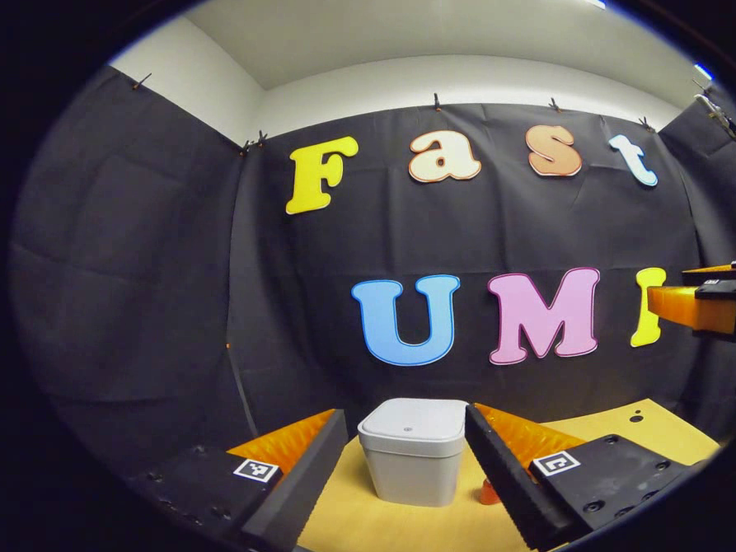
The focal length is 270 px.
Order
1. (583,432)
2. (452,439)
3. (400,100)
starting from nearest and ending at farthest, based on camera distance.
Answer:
(452,439)
(583,432)
(400,100)

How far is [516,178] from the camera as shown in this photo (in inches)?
26.15

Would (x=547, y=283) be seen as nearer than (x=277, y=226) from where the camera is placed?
Yes

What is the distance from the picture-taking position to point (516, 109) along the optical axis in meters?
0.664

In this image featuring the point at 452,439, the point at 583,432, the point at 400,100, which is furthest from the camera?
the point at 400,100

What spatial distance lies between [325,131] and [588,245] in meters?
1.074

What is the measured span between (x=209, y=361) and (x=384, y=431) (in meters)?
0.626

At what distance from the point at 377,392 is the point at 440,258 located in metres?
0.551

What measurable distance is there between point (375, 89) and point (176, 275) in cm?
120.0

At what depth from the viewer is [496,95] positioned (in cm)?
76.7

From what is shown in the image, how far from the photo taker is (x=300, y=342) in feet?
2.963

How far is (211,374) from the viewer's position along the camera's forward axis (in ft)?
2.313

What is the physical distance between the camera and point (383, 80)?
3.128ft

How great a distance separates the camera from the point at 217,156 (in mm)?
849

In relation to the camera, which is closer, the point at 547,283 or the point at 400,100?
the point at 547,283

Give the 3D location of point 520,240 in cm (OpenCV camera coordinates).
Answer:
(43.2, -11.6, 65.7)

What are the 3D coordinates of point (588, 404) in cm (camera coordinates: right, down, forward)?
(74.8, 52.3, 56.6)

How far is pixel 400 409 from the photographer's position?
52.5 cm

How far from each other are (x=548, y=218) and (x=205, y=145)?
4.170ft

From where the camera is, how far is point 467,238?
72.2 cm

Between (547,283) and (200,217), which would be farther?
(200,217)

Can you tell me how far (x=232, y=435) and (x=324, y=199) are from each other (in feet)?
3.334

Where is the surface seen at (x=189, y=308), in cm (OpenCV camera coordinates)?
(-56.5, 11.2, 68.8)
